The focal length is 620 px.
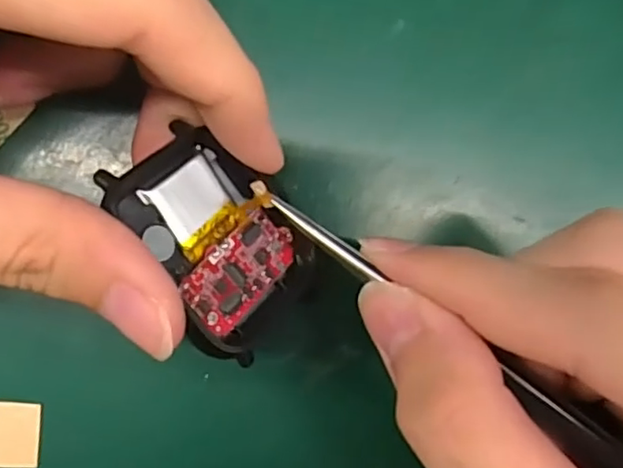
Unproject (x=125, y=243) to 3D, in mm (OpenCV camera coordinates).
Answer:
(-33, 2, 108)

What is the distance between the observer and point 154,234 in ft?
0.397

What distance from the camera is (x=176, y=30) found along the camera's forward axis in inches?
4.09

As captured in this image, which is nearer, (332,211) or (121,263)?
(121,263)

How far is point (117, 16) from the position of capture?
0.097 m

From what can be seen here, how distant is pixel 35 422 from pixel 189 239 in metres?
0.061

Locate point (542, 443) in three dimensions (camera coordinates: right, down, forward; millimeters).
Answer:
(43, 39, 115)

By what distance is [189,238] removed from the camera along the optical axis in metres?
0.129

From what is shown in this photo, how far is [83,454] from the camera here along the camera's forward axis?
0.147 meters

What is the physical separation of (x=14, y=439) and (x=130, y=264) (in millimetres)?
66

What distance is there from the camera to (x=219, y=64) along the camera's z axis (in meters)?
0.113

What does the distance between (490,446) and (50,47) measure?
11.7 cm

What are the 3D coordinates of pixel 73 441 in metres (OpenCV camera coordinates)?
(-0.058, 0.051, 0.147)

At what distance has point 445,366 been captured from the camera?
0.116 meters

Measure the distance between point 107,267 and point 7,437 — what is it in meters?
0.065

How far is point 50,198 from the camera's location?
0.106 metres

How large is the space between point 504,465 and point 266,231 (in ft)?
0.224

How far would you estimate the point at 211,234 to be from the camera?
0.133 meters

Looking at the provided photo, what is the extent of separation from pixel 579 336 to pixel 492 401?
0.019 m
